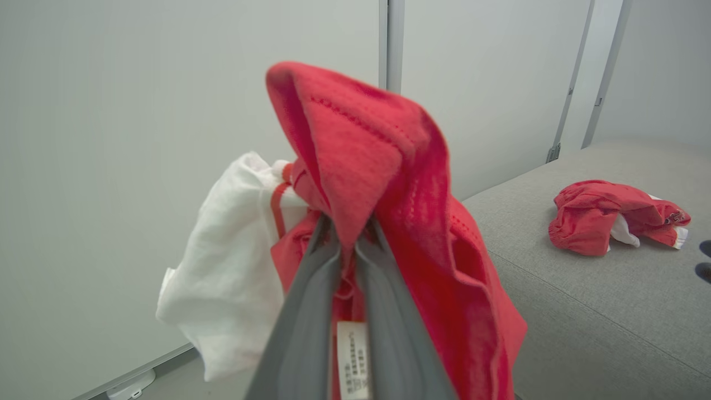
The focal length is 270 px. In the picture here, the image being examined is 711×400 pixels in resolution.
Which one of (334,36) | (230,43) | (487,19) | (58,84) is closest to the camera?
(58,84)

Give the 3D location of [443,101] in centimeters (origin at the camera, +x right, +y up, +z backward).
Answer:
(26.9, 30.2, -82.0)

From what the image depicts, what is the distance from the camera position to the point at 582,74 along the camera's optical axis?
3.926 ft

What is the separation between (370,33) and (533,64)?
30.96 inches

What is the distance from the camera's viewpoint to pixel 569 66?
118.4 centimetres

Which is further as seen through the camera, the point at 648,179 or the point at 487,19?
the point at 487,19

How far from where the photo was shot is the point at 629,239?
0.40m

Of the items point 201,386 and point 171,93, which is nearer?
point 171,93

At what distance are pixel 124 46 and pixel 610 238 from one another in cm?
82.1

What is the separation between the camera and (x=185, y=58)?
434mm

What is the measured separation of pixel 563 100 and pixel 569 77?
0.11m

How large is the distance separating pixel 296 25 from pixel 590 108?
4.583 ft

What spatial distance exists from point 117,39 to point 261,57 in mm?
217

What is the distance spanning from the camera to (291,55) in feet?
1.73

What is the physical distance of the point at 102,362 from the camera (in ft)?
1.75

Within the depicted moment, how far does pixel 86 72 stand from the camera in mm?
371

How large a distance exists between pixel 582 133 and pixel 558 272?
1.28m

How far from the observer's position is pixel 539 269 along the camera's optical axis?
0.42m

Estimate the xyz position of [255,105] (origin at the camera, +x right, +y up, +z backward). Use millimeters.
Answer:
(-195, 186, -526)

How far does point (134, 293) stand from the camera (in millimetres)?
523

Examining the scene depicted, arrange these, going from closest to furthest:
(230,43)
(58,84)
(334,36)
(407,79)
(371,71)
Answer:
(58,84)
(230,43)
(334,36)
(371,71)
(407,79)

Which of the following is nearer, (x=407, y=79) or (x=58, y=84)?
(x=58, y=84)

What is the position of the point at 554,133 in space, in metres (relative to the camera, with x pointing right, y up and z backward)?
(1.009, 0.338, -1.345)
